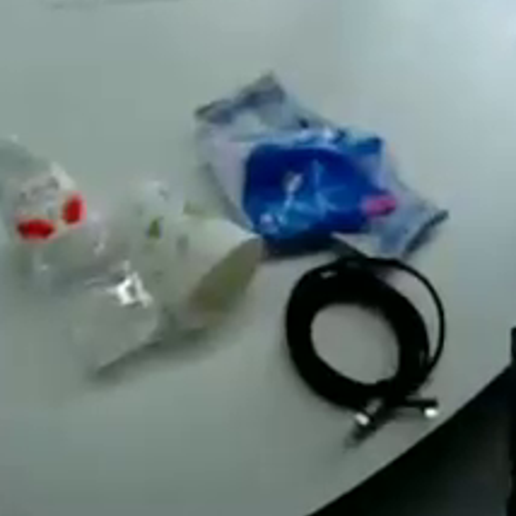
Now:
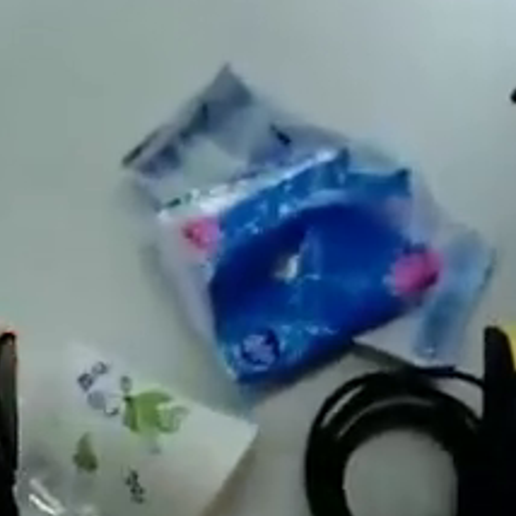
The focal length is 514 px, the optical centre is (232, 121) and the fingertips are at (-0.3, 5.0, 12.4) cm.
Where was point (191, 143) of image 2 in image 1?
[241, 112]
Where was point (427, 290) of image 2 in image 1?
[385, 218]
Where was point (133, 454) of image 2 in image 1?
[187, 227]
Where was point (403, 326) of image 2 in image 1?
[367, 237]
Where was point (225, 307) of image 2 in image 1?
[251, 191]
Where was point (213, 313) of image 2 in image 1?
[243, 191]
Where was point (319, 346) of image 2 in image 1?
[308, 233]
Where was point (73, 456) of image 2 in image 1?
[146, 231]
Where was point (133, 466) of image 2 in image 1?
[186, 233]
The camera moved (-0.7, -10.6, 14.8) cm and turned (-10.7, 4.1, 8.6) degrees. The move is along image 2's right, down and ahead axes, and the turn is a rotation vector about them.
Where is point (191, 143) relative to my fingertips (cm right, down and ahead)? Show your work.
Match in image 1: (241, 112)
Lens distortion: small
With the camera's turn undone = (241, 112) rotated by (10.7, -4.1, -8.6) degrees = (195, 16)
Parallax in y = 16 - 143 = -127 px
Pixels from centre = 16 - 121 = -105 px
Depth = (focal length · move down - pixels from centre · move ahead) / parallax = (514 · (-10.6) - (-105) · 14.8) / (-127) = (-5448.4 - (-1554)) / (-127) = -3894.4 / (-127) = 30.7 cm
Right of the camera = (x - centre x) · depth / focal length = (191 - 232) · 30.7 / 514 = -2.4 cm
Down from the camera = (y - centre y) · depth / focal length = (143 - 121) · 30.7 / 514 = 1.3 cm
From the fingertips = (right, down, depth) - fingertips = (-2.4, 1.3, 30.7) - (-0.3, 5.0, 12.4) = (-2.1, -3.7, 18.3) cm
Between the fingers? no
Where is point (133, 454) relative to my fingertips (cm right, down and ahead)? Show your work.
Match in image 1: (187, 227)
Lens distortion: too large to triangulate
Estimated depth ≈ 15.1 cm
Right of the camera ≈ -3.5 cm
Down from the camera ≈ 11.8 cm
From the fingertips = (right, down, depth) - fingertips = (-3.5, 11.8, 15.1) - (-0.3, 5.0, 12.4) = (-3.2, 6.8, 2.7) cm
Between the fingers? no
